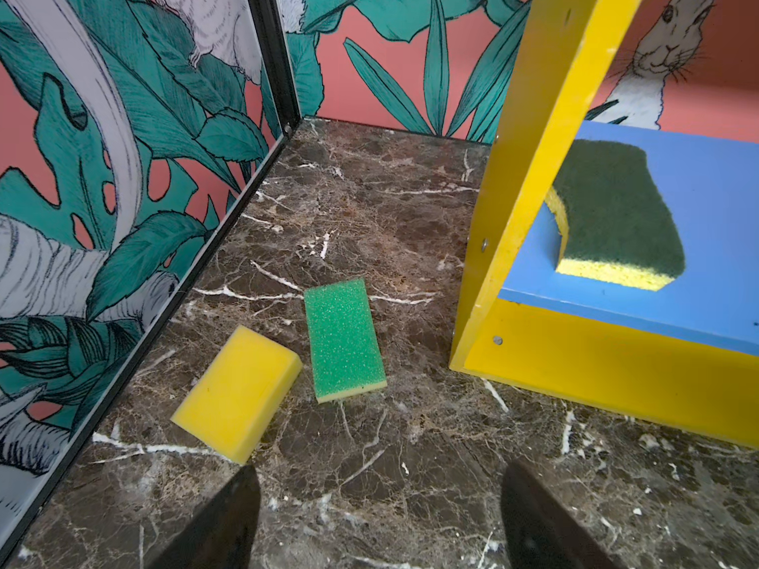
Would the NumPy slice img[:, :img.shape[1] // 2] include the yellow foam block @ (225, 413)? yes
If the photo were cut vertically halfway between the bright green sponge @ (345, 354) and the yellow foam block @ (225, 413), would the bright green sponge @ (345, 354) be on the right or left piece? right
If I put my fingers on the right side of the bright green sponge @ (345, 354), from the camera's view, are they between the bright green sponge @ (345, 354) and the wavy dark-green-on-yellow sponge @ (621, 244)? yes
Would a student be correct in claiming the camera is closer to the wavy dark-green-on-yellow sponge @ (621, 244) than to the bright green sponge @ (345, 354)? yes
